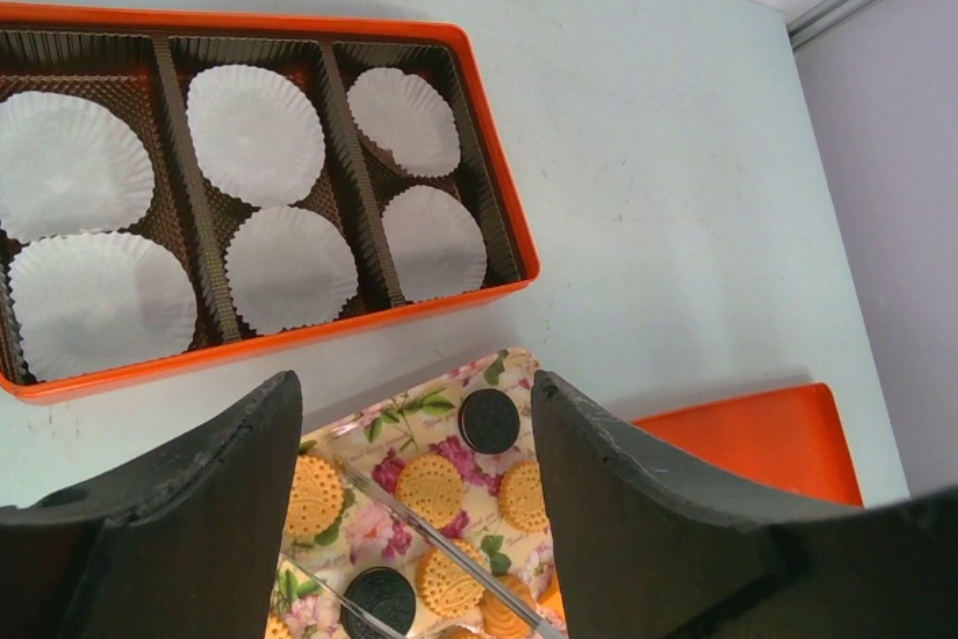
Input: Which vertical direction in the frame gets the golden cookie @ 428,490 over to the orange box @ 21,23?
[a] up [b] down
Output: a
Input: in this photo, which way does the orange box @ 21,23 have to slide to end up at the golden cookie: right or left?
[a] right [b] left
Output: a
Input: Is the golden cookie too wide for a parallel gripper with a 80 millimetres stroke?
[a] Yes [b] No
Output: b
